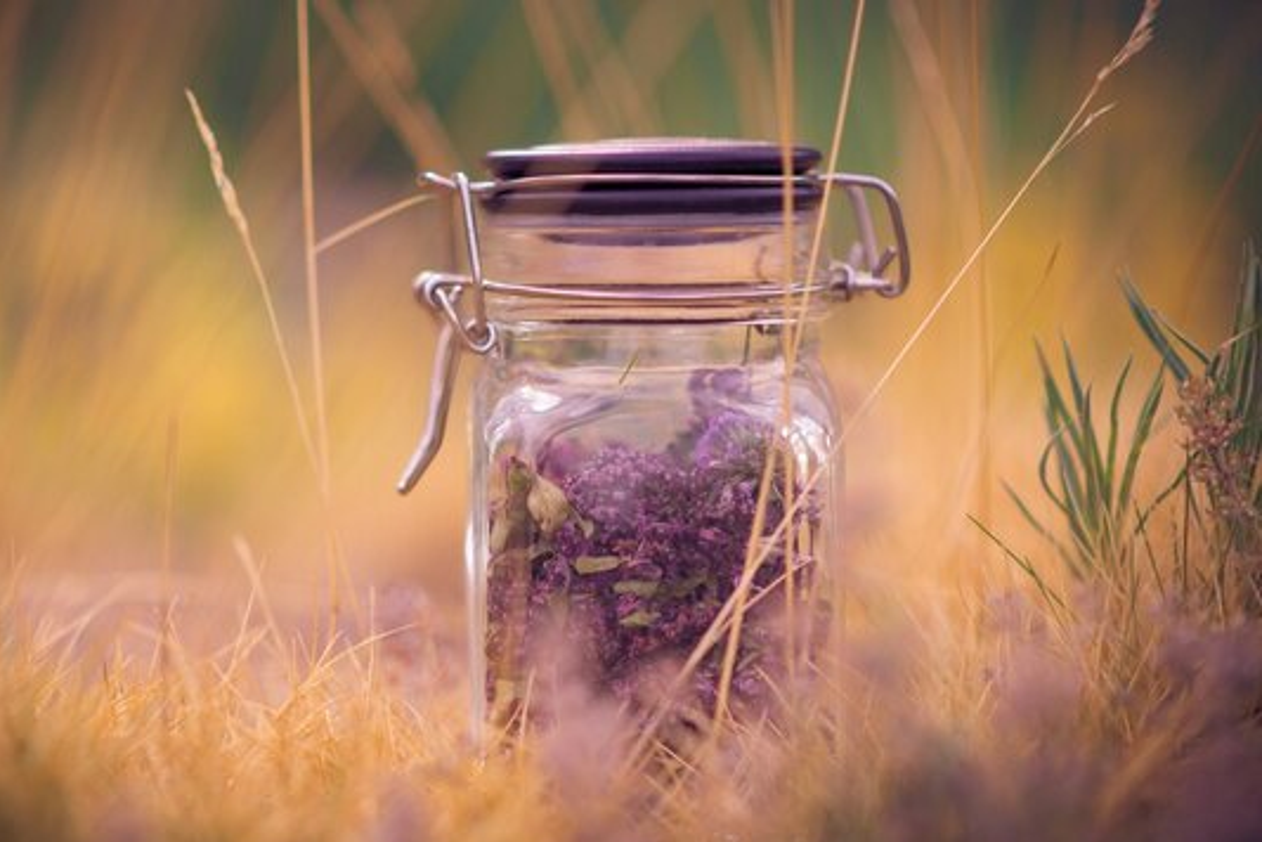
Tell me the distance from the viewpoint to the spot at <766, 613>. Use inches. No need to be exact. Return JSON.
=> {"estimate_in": 15}
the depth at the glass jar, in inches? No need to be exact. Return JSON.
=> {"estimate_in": 15}
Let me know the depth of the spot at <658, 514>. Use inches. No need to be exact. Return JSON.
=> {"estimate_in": 15}
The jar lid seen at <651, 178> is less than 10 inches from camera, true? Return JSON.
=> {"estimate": false}
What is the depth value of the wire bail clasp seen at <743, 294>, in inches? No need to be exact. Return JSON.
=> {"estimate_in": 15}
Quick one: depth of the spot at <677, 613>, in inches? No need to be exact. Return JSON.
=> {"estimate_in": 15}
